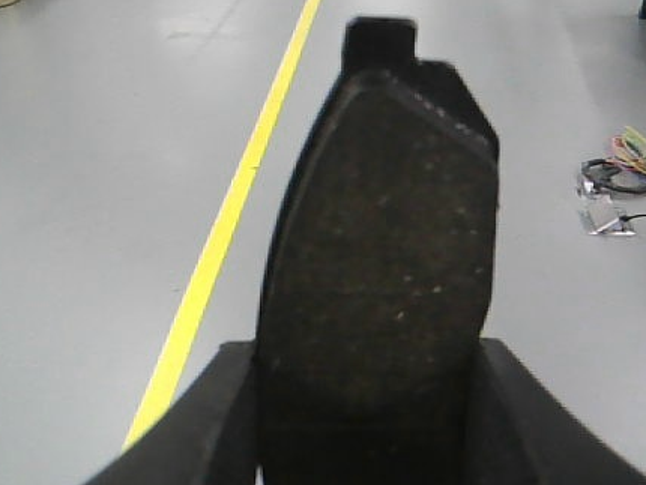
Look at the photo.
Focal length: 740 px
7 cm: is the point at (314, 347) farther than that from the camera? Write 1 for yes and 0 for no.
1

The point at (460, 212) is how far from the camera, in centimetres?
11.1 cm

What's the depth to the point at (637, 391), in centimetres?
143.3 cm

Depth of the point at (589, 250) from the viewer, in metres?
1.779 m

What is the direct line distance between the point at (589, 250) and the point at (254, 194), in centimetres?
86.8 cm

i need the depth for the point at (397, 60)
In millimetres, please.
109 mm

